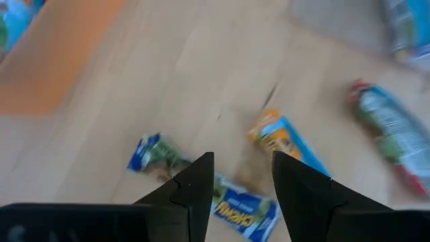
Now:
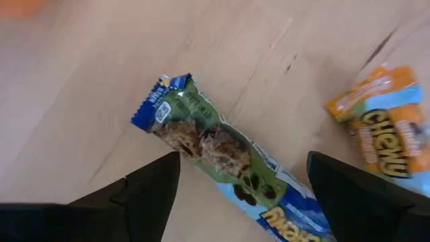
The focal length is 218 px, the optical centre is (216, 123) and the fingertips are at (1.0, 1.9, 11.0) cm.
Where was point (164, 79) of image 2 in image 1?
[144, 138]
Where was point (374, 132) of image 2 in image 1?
[269, 146]
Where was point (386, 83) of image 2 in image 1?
[269, 118]
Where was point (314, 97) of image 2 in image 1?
[238, 130]
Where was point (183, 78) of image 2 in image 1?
[155, 136]
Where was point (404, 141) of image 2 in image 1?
[281, 149]
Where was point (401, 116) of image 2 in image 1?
[278, 136]
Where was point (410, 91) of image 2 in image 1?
[278, 122]
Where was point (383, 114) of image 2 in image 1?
[271, 136]
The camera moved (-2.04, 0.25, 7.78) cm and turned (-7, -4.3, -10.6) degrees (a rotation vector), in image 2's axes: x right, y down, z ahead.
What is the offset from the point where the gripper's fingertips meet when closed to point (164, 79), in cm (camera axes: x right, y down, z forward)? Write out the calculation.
In image 1: (144, 138)
Lens distortion: small
Corrected for the turn = (144, 138) rotated by (7, 4.3, 10.6) degrees = (162, 100)
Parallax in y = 100 − 79 = 21 px
Pixels from centre = 100 − 123 = -23 px
Depth = (focal length × move down − pixels from centre × move ahead) / parallax = (218 × 0.25 − (-23) × 7.78) / 21 = (54.5 − (-178.94)) / 21 = 233.44 / 21 = 11.1 cm
Right of the camera = (x − centre x) × depth / focal length = (164 − 216) × 11.1 / 218 = -2.6 cm
Down from the camera = (y − centre y) × depth / focal length = (79 − 123) × 11.1 / 218 = -2.2 cm
Offset = (right, down, depth) − fingertips = (-2.6, -2.2, 11.1) − (1.0, 1.9, 11.0) = (-3.6, -4.1, 0.1) cm
Between the fingers? no
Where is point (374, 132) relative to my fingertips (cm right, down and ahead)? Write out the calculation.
In image 1: (269, 146)
Lens distortion: small
Corrected for the turn = (269, 146) rotated by (7, 4.3, 10.6) degrees = (283, 131)
Parallax in x = 283 − 374 = -91 px
Pixels from centre = 283 − 216 = 67 px
Depth = (focal length × move right − pixels from centre × move ahead) / parallax = (218 × (-2.04) − 67 × 7.78) / (-91) = (-444.72 − 521.26) / (-91) = -965.98 / (-91) = 10.6 cm
Right of the camera = (x − centre x) × depth / focal length = (374 − 216) × 10.6 / 218 = 7.7 cm
Down from the camera = (y − centre y) × depth / focal length = (132 − 123) × 10.6 / 218 = 0.4 cm
Offset = (right, down, depth) − fingertips = (7.7, 0.4, 10.6) − (1.0, 1.9, 11.0) = (6.7, -1.5, -0.4) cm
Between the fingers? no
